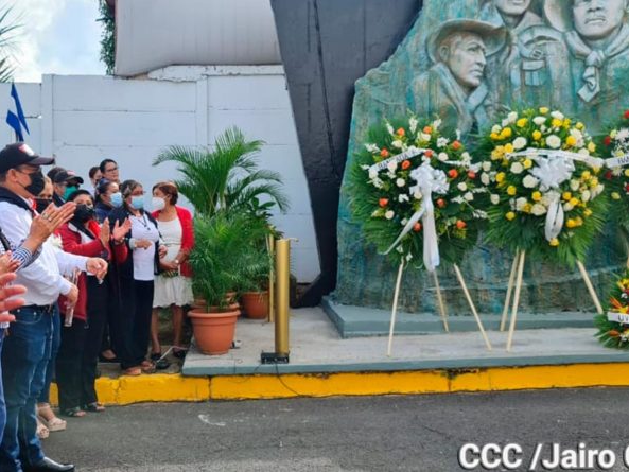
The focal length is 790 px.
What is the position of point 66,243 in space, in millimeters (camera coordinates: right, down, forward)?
(-1801, 54, 5788)

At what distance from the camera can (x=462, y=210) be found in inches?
280

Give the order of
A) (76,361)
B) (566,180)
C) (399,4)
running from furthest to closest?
(399,4), (566,180), (76,361)

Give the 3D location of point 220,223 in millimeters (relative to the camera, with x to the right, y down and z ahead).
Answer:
(-852, -115, 7158)

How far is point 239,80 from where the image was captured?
11343 millimetres

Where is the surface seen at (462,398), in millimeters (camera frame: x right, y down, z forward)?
(1185, 1295, 6260)

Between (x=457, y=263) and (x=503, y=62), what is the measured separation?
8.48 ft

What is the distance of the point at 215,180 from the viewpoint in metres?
9.54

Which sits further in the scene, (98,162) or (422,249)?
(98,162)

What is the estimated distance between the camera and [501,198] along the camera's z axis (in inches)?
275

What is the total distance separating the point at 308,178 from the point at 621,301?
3.77m

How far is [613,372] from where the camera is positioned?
257 inches

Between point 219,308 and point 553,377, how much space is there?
2.92m

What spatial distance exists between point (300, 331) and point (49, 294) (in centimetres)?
409

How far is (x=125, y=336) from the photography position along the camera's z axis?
6.52 m

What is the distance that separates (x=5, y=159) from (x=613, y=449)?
154 inches

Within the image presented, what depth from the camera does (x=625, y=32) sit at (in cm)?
851

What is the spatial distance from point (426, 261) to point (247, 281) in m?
1.61

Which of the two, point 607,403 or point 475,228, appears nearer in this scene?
point 607,403

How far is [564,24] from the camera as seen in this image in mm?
8608

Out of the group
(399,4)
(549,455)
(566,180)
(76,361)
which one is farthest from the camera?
(399,4)

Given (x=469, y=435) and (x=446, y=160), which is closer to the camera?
(x=469, y=435)

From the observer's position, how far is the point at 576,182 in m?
6.77
